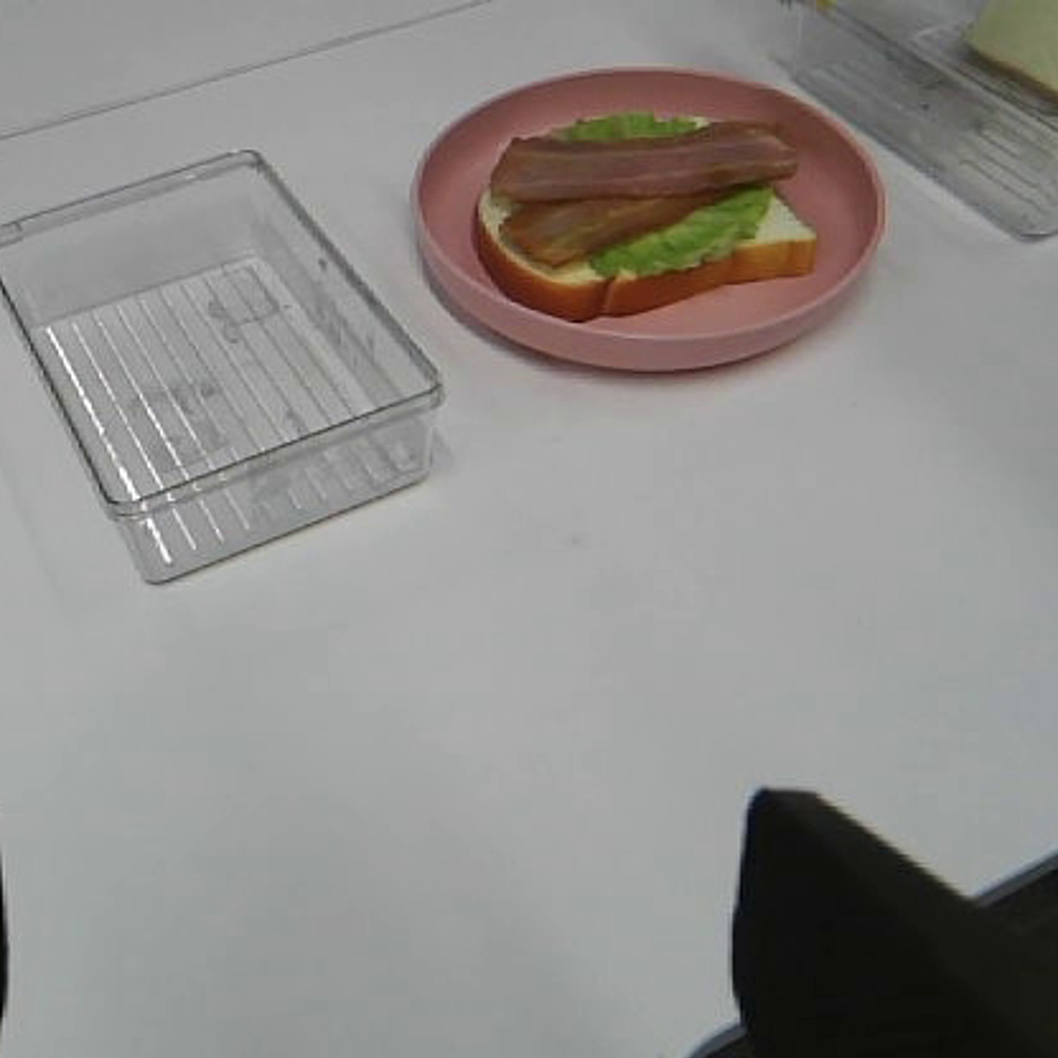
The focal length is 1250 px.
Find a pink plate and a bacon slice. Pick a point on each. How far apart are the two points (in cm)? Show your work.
Pink plate: at (728, 324), depth ≈ 54.4 cm
Bacon slice: at (563, 230), depth ≈ 55.0 cm
Gap across the image ≈ 8.2 cm
Depth gap = 55.0 − 54.4 = 0.6 cm
Distance = √(gap across the image² + depth gap²) = √(8.2² + 0.6²) = 8.2 cm
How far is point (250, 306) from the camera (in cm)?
57.9
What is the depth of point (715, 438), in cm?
50.8
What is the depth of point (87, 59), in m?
0.737
